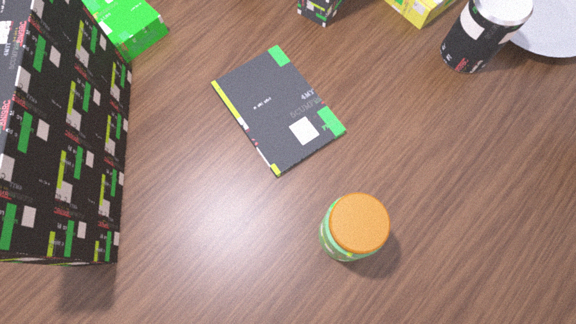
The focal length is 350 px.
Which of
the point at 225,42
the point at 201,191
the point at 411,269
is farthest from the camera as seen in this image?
the point at 225,42

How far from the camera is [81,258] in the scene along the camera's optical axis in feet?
1.17

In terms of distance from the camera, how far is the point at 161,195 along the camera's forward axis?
46.1 centimetres

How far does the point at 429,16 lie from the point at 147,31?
426 millimetres

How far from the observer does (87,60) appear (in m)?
0.40

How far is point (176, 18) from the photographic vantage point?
1.821 feet

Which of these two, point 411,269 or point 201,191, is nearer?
point 411,269

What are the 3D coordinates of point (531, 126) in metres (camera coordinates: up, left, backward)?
(0.051, -0.350, -0.496)

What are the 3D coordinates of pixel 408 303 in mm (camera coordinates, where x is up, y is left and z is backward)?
(-172, -146, -418)

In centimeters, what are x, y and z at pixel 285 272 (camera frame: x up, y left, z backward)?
(-13.7, 0.3, -42.9)

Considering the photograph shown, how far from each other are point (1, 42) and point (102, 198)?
0.606ft

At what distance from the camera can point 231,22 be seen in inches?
21.79

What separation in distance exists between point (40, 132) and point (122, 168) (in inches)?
6.33

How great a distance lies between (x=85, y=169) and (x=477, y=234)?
1.566ft

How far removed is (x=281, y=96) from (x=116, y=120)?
0.737ft

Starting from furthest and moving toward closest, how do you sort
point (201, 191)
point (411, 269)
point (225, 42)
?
point (225, 42)
point (201, 191)
point (411, 269)

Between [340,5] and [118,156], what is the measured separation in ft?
1.33

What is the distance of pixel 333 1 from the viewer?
51.6 cm

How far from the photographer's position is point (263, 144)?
1.548ft

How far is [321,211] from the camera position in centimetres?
45.5

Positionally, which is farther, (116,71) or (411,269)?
(116,71)

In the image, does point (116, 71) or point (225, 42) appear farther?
point (225, 42)

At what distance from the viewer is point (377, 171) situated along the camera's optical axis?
1.551ft
